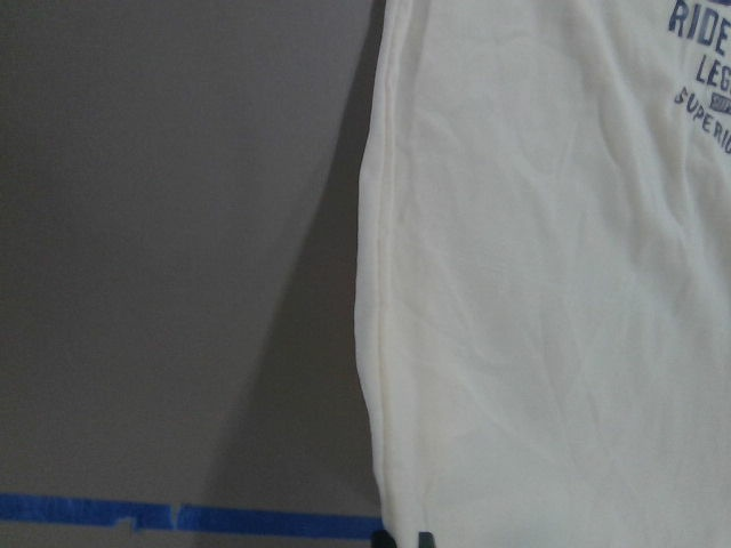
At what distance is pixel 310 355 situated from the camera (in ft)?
0.687

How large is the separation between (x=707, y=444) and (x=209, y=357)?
251 mm

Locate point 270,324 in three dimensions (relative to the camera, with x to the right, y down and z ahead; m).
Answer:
(-0.037, 0.018, 0.203)

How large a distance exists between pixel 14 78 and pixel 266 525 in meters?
0.184

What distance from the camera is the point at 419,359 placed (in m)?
0.206

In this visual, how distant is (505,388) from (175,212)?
0.150m

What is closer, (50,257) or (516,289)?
(50,257)

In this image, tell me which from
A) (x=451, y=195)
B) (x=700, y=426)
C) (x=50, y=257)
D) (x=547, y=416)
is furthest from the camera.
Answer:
(x=700, y=426)

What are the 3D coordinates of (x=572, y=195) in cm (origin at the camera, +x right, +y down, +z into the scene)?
(8.9, -3.5, 22.9)

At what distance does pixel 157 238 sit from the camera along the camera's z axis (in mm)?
188

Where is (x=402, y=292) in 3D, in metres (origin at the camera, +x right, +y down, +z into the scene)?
(0.014, 0.006, 0.207)

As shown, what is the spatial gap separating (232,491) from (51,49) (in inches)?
6.72

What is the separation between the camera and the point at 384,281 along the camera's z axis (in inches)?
8.03

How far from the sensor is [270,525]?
0.213 metres

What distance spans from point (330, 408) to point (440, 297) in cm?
6.3

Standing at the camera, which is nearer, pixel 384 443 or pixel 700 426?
pixel 384 443

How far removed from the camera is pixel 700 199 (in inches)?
9.73

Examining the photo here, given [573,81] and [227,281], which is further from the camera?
[573,81]

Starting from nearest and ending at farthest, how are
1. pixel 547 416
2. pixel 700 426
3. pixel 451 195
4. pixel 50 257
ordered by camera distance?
1. pixel 50 257
2. pixel 451 195
3. pixel 547 416
4. pixel 700 426

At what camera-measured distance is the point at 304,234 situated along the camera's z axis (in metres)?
0.201

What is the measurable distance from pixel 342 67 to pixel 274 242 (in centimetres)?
6.9

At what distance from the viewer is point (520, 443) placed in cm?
22.8

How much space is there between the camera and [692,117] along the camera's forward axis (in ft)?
0.788
